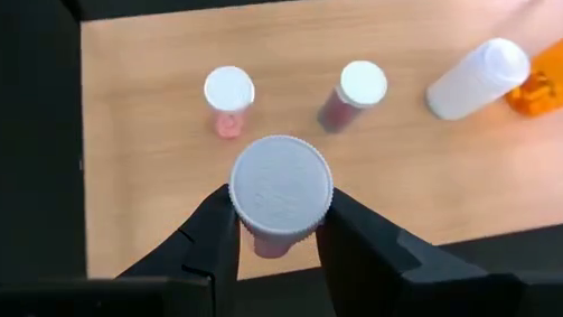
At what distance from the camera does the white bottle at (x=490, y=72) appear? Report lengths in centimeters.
Depth: 21.0 cm.
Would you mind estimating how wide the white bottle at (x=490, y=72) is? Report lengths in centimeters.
Around 3.1 cm across.
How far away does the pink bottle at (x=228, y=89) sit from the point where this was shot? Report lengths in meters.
The depth is 0.192 m.
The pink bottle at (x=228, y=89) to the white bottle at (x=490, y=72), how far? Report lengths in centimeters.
I'd say 15.3 cm.
